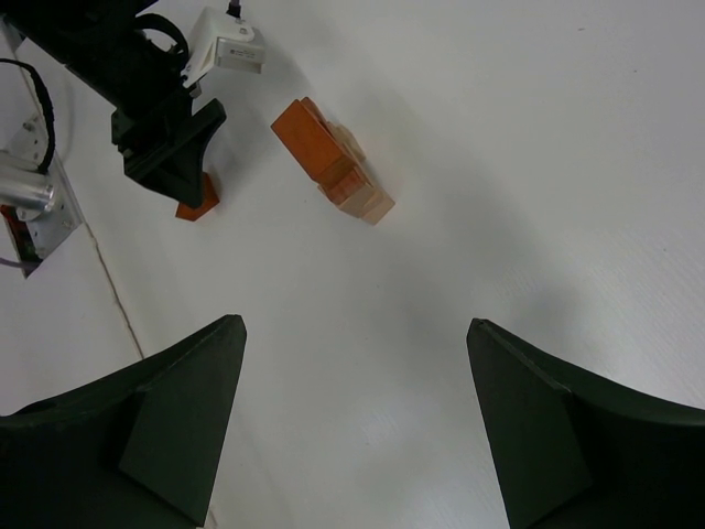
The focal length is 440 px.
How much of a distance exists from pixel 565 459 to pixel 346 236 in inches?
13.97

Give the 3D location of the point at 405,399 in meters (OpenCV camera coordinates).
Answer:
(0.041, 0.116, 0.388)

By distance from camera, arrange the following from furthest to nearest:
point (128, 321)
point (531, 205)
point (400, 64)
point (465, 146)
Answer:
point (128, 321) > point (400, 64) > point (465, 146) > point (531, 205)

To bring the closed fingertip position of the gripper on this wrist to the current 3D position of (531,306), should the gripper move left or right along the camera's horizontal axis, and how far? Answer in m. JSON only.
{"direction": "right", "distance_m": 0.144}

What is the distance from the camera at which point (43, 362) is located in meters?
0.560

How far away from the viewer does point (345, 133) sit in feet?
1.335

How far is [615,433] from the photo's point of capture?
0.065m

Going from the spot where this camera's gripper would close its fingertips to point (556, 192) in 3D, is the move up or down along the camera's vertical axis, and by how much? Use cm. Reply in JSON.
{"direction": "up", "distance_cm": 8.6}

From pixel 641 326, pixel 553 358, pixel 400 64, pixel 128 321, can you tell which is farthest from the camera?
pixel 128 321

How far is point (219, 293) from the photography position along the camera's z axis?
1.557ft

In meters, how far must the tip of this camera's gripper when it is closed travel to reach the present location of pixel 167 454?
0.071

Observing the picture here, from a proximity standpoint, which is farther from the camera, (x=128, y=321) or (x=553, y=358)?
(x=128, y=321)

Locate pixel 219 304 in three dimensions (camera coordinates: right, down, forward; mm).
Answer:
(-154, 38, 473)

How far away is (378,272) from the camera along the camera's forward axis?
1.342ft

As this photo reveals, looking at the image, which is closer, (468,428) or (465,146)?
(468,428)

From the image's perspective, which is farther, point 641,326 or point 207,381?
point 641,326

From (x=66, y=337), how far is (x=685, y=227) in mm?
672

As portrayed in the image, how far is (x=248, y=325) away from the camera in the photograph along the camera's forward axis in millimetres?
457

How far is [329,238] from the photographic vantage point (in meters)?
0.431

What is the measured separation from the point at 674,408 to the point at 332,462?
373 millimetres

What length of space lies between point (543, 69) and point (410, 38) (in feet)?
0.430

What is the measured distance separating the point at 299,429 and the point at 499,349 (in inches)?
13.75

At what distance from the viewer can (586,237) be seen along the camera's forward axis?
13.62 inches

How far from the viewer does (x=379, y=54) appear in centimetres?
43.0

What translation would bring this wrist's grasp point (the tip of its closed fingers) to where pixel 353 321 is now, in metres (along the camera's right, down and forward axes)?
(-0.004, 0.027, 0.265)

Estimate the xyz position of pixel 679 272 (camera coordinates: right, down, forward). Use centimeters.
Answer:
(23.8, 0.2, 32.0)

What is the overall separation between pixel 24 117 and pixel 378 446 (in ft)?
2.215
